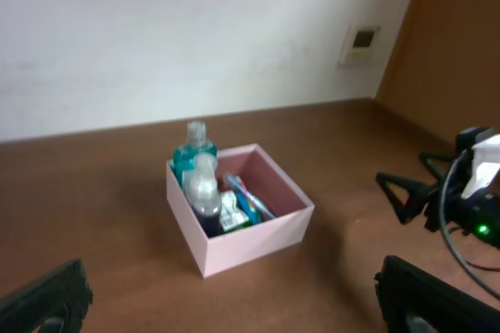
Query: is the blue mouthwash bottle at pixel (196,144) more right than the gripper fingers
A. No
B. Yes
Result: A. No
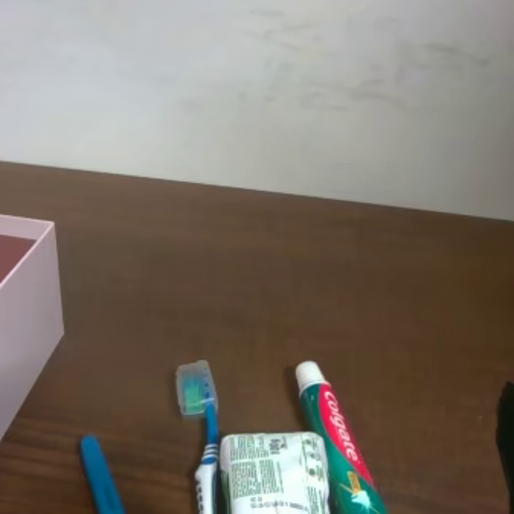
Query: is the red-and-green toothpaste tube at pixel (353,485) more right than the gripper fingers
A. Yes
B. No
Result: A. Yes
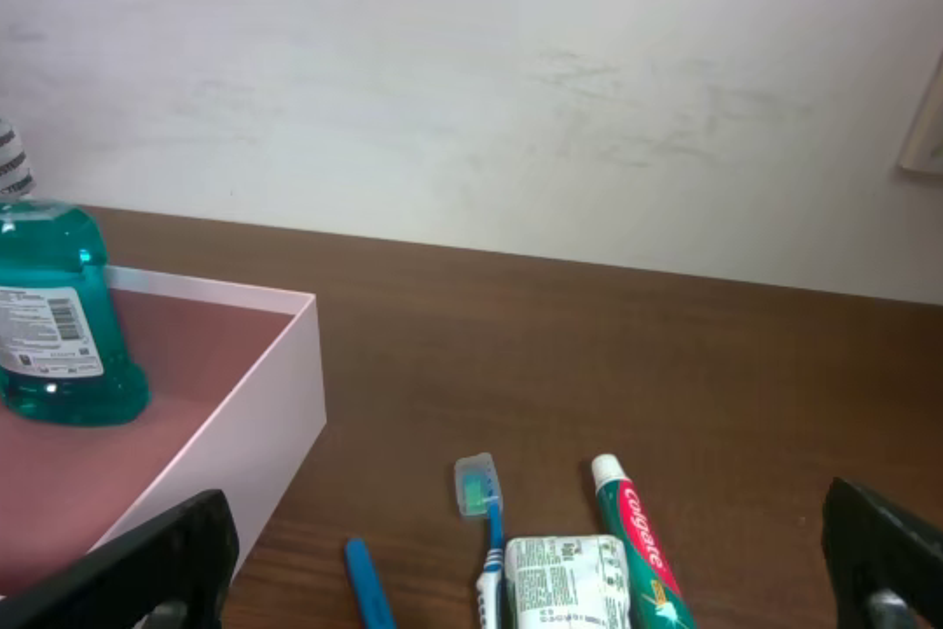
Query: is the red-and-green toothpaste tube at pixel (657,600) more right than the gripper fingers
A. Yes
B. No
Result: A. Yes
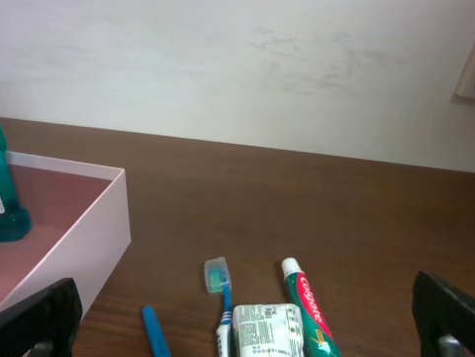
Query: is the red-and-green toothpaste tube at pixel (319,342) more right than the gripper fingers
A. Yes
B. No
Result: A. Yes
